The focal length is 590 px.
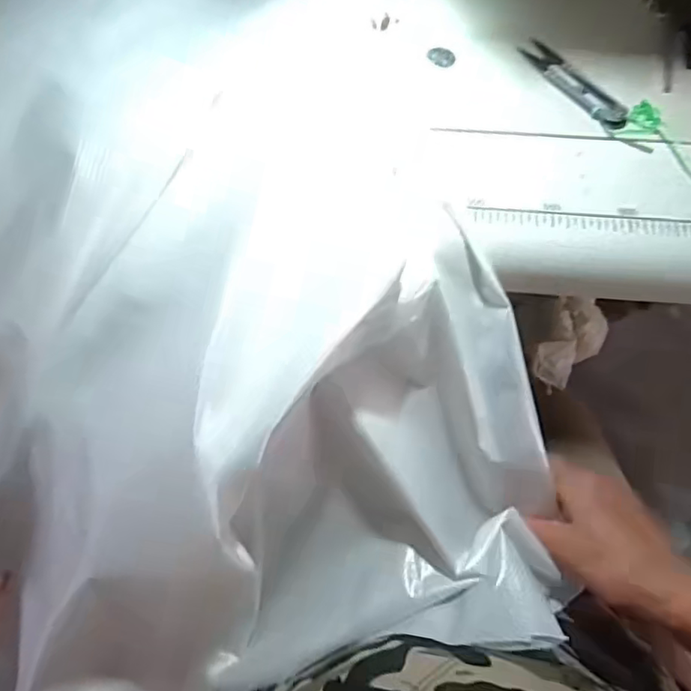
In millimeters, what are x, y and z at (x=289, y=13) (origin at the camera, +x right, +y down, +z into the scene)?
(-40, -236, 411)

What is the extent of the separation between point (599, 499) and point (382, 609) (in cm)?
15.6

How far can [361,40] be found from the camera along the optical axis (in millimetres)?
424

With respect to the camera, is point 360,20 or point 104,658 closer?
point 104,658

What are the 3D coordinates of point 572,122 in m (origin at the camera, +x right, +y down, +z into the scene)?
(0.159, -0.156, 0.403)

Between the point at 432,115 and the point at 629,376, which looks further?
the point at 629,376

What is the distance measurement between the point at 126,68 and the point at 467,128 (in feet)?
0.729

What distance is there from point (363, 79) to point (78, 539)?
0.340m

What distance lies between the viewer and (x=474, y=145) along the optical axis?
0.393 m

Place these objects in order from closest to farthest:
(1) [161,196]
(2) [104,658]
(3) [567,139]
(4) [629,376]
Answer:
(2) [104,658] → (1) [161,196] → (3) [567,139] → (4) [629,376]

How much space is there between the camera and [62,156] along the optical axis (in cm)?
32.1

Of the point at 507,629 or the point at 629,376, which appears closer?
the point at 507,629

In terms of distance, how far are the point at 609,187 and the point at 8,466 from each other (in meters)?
0.420

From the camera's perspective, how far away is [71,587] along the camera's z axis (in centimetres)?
29.8

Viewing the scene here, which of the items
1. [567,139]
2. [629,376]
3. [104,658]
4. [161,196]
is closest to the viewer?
[104,658]

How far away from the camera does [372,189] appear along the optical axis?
0.379m

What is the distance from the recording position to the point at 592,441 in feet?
1.823

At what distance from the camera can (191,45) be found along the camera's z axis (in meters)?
0.371

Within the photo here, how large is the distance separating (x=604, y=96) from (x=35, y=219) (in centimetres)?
37.8

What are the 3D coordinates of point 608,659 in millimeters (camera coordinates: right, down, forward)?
(164, 196, 370)

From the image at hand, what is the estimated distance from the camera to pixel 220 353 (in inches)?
12.30

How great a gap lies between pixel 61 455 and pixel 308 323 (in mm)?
156

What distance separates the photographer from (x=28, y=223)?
1.075 ft
